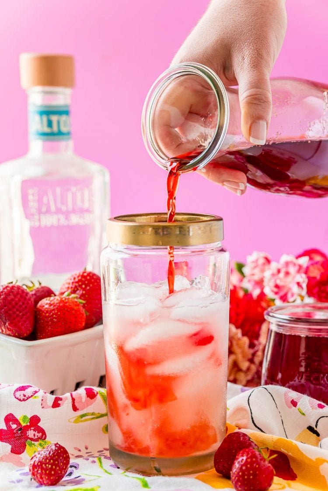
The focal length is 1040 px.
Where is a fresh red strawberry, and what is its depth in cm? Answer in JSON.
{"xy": [86, 293], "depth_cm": 79.9}
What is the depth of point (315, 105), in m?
0.717
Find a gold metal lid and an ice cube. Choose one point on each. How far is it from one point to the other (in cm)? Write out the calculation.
Gold metal lid: at (164, 230), depth ≈ 61.5 cm
Ice cube: at (162, 341), depth ≈ 62.8 cm
Offset across the image ≈ 6.7 cm
Depth offset = 62.8 − 61.5 = 1.3 cm
Total distance = √(offset across the image² + depth offset²) = √(6.7² + 1.3²) = 6.8 cm
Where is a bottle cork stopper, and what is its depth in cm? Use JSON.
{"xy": [46, 70], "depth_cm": 96.0}
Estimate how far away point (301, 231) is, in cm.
132.5
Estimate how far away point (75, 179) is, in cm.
105.0
